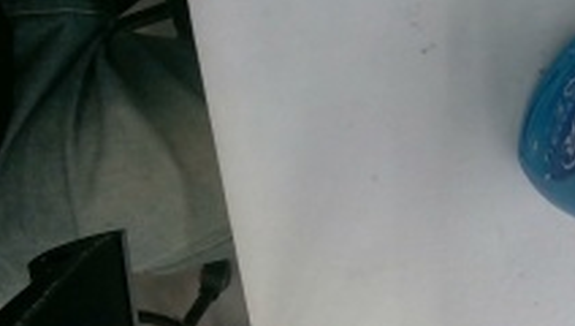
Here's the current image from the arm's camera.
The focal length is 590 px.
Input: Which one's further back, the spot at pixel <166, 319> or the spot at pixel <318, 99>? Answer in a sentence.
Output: Between the spot at pixel <166, 319> and the spot at pixel <318, 99>, the object deeper in the scene is the spot at pixel <166, 319>.
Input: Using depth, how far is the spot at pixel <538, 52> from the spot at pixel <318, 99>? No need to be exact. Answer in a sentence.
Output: The distance separating the spot at pixel <538, 52> and the spot at pixel <318, 99> is roughly 12 centimetres.
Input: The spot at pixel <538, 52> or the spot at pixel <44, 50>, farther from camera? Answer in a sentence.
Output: Of the spot at pixel <538, 52> and the spot at pixel <44, 50>, the more distant from the viewpoint is the spot at pixel <44, 50>.
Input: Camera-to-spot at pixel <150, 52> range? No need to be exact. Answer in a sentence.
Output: The camera's distance to the spot at pixel <150, 52> comes out to 46 centimetres.
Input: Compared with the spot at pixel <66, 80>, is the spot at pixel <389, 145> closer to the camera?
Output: yes
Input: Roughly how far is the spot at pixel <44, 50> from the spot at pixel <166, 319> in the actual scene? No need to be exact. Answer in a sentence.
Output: The actual distance between the spot at pixel <44, 50> and the spot at pixel <166, 319> is close to 68 centimetres.
